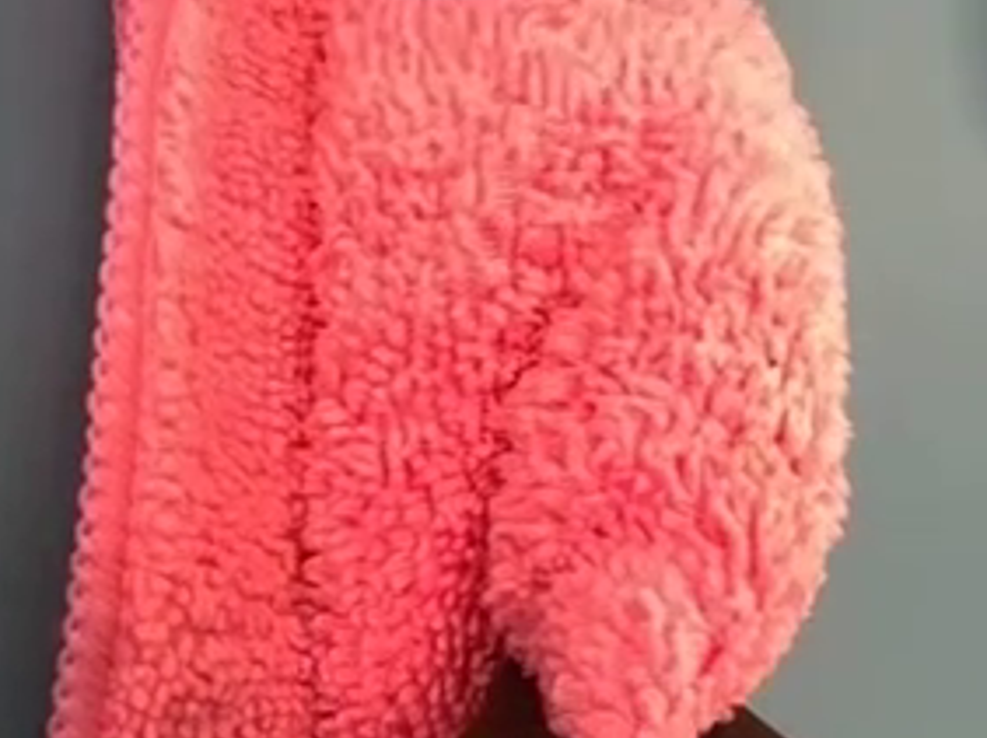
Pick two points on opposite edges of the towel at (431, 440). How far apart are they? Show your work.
True size ≈ 7.0 cm
Endpoints: (91, 412), (841, 475)
Size in pixels = sqrt((841 - 91)^2 + (475 - 412)^2) = 753 px
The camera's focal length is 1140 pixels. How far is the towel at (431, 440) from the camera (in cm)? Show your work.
Distance from the camera = focal length * true size / size in pixels = 1140 * 7.0 / 753 = 10.6 cm
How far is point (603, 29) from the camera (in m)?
0.11
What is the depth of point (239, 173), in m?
0.11
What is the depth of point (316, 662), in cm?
11.0
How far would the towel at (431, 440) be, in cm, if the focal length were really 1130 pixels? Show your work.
Distance from the camera = focal length * true size / size in pixels = 1130 * 7.0 / 753 = 10.5 cm
